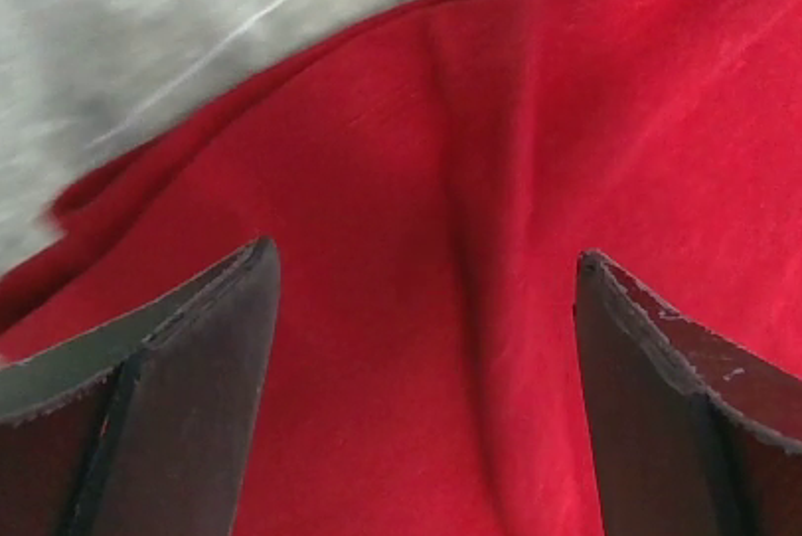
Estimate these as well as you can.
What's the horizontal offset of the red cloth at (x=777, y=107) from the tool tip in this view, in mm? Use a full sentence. The side-to-side move that centers the gripper on the red cloth at (x=777, y=107) is 114 millimetres to the right.
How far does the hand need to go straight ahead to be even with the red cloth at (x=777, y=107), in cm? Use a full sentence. Moving straight along its axis, the tool tip reaches the level of the red cloth at (x=777, y=107) after 10.4 centimetres.
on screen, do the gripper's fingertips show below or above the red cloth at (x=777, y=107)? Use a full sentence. The gripper's fingertips appear below the red cloth at (x=777, y=107) in the photo.
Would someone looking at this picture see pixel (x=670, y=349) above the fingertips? No.
